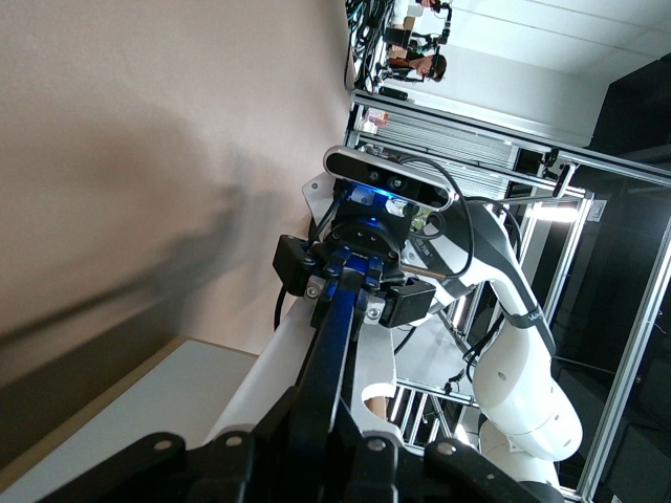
Can you tell if the surface at (x=346, y=51) is closer to the camera than the handle at (x=338, y=335)?
1. Yes
2. No
-> 2
Can you tell if the surface at (x=285, y=283) is closer to the camera than the surface at (x=178, y=186)?
1. Yes
2. No
-> 1
Can you tell if the surface at (x=177, y=48) is closer to the camera than the surface at (x=26, y=443)?
1. No
2. Yes
-> 1
Can you tell if the surface at (x=195, y=482) is closer to the camera than the surface at (x=490, y=395)?
1. No
2. Yes
-> 2
Give the 3D distance separating the surface at (x=195, y=482) and the handle at (x=338, y=335).
1. 1.8 cm
2. 8.7 cm
3. 19.0 cm
4. 4.0 cm
-> 2
Estimate, in the real 3D scene, the distance from the surface at (x=26, y=443) to the surface at (x=285, y=283).
1. 17.2 cm
2. 36.6 cm
-> 1
